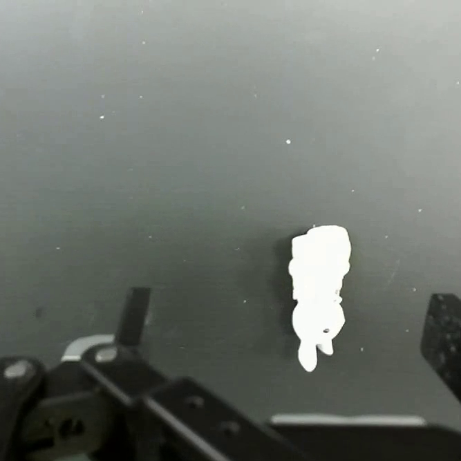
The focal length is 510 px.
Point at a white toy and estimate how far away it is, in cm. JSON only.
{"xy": [321, 247], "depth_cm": 32.9}
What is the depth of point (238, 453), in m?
0.08
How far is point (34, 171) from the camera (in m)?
0.34
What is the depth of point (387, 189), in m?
0.33
